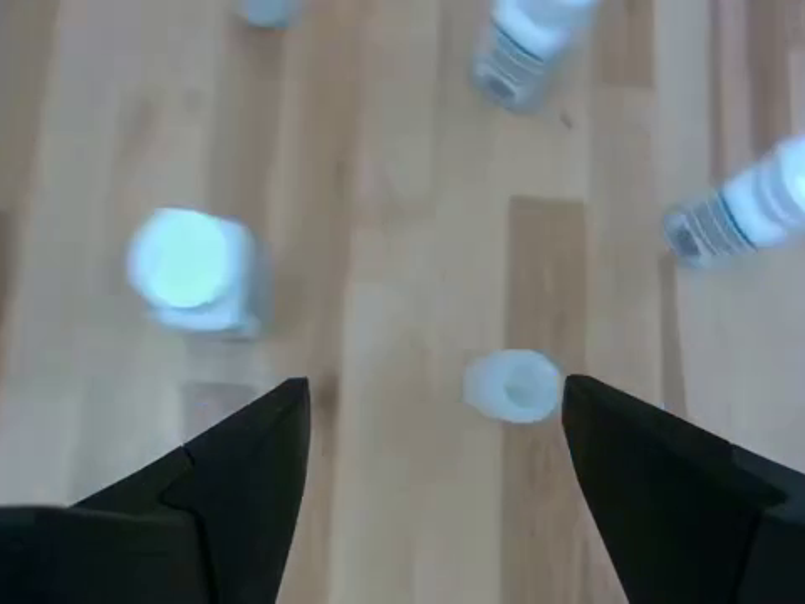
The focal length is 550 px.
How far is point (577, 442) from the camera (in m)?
0.10
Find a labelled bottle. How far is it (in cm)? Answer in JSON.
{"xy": [198, 269], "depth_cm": 20.6}
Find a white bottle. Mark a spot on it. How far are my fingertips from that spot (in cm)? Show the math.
Where the fingertips would meet: at (437, 403), depth ≈ 11.0 cm
White bottle: at (794, 193), depth ≈ 23.3 cm
Ahead = object depth − fingertip depth = 23.3 − 11.0 = 12.3 cm
Right of the fingertips ≈ 16.6 cm
Down from the fingertips ≈ -6.9 cm
Straight-line distance = √(ahead² + right² + down²) = √(12.3² + 16.6² + (-6.9)²) = 21.8 cm
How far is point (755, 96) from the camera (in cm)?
33.2
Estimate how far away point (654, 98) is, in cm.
32.6
